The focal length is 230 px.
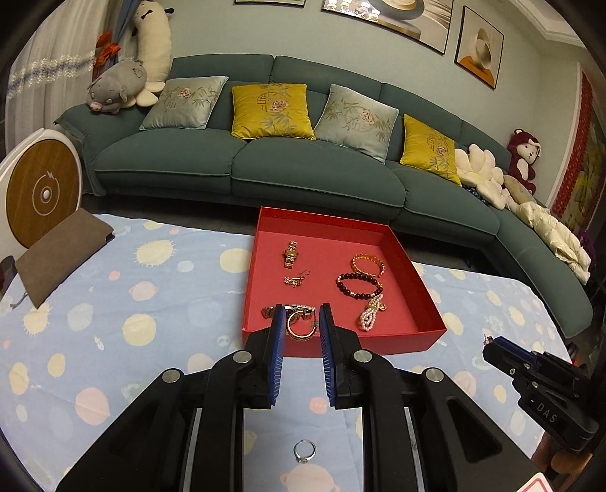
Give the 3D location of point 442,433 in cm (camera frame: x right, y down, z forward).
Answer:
(3.5, 4.5, 3.8)

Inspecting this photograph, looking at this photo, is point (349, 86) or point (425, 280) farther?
point (349, 86)

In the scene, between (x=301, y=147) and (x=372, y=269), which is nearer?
(x=372, y=269)

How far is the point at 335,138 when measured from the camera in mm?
1098

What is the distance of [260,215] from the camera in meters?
0.368

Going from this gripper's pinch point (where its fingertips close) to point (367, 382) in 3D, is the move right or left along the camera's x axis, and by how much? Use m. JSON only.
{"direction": "right", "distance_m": 0.020}

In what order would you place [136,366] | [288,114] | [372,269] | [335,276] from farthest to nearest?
[288,114] → [372,269] → [335,276] → [136,366]

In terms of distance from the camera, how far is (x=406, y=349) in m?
0.251

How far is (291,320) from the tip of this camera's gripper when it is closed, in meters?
0.140

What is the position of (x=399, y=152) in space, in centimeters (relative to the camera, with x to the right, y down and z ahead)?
(56.4, -60.6, 122.7)

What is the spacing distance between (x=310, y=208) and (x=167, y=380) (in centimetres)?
86.5

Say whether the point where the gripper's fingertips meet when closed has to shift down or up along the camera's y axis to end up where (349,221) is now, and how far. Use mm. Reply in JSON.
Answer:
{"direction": "up", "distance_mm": 92}

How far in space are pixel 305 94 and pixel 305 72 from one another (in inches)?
7.53

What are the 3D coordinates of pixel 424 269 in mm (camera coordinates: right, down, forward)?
(231, 29, 412)

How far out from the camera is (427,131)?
1.128 metres

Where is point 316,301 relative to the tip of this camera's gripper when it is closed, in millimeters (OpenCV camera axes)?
(17, 27, 175)

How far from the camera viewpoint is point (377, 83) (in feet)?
3.804

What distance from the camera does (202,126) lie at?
37.75 inches

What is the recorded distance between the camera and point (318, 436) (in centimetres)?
17.0

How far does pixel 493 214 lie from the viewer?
3.218ft

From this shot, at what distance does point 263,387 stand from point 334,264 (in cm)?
31.7

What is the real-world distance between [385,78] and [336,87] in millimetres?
423

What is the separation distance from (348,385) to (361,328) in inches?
8.95

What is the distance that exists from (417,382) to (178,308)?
0.264 meters

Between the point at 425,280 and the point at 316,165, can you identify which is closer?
the point at 425,280

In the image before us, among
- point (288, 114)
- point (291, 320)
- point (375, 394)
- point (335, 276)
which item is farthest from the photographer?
point (288, 114)

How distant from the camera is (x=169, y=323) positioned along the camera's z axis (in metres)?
0.228
